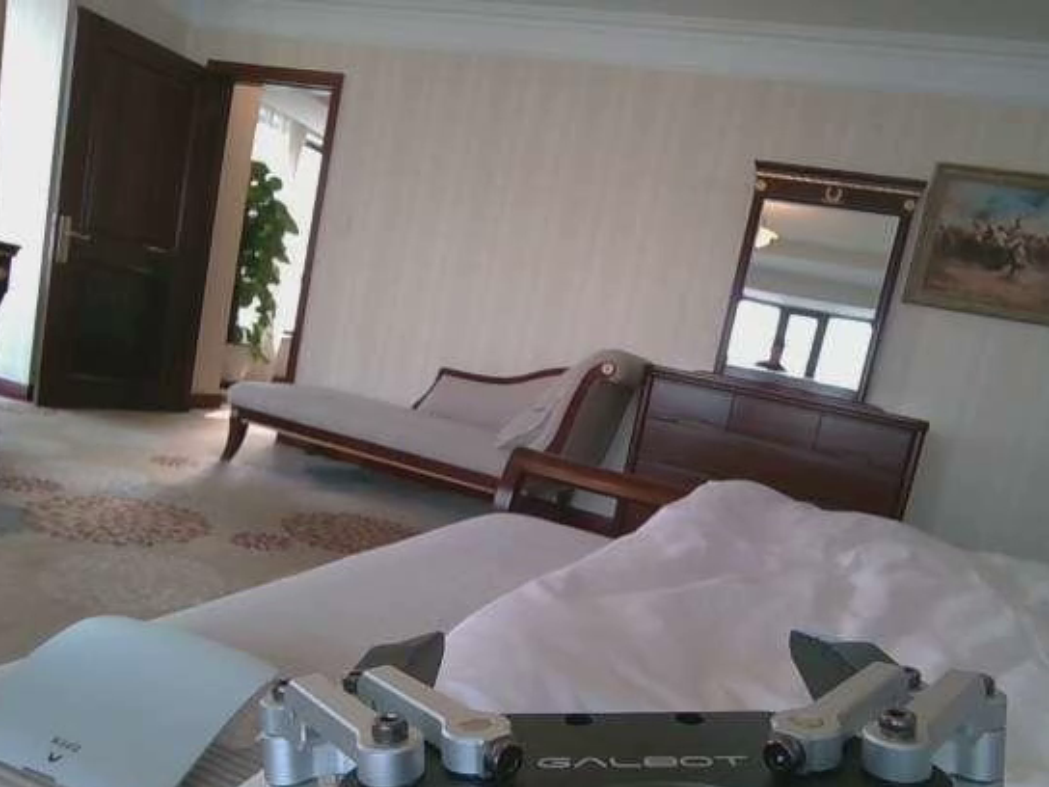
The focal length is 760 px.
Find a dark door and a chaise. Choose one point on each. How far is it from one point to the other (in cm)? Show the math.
Dark door: pixel (122, 213), depth ~ 392.5 cm
Chaise: pixel (419, 415), depth ~ 353.5 cm
Gap in the image plane ~ 196.4 cm
Depth gap = 392.5 - 353.5 = 39.0 cm
Total distance = sqrt(gap in the image plane**2 + depth gap**2) = sqrt(196.4**2 + 39.0**2) = 200.2 cm
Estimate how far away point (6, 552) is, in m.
2.001
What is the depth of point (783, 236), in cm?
344.1
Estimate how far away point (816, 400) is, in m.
3.032
